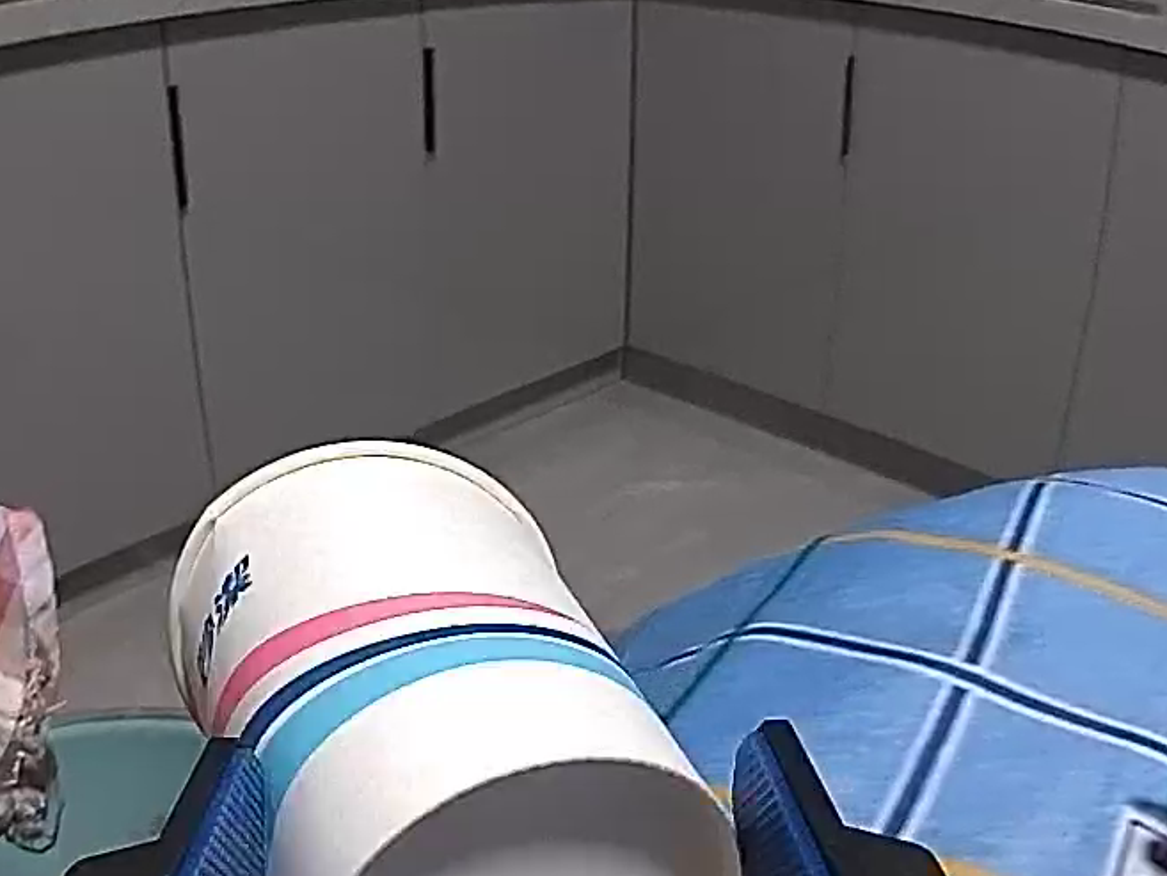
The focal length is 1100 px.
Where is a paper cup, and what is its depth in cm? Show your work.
Pixel: (505, 871)
Endpoints: (274, 835), (634, 688)
Span in the image = √((634 - 274)² + (835 - 688)²) = 389 px
Real span ≈ 4.2 cm
Depth = focal length × real span / span in the image = 1100 × 4.2 / 389 = 11.9 cm
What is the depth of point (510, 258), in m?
1.698
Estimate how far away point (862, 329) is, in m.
1.601
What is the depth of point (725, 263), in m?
1.750
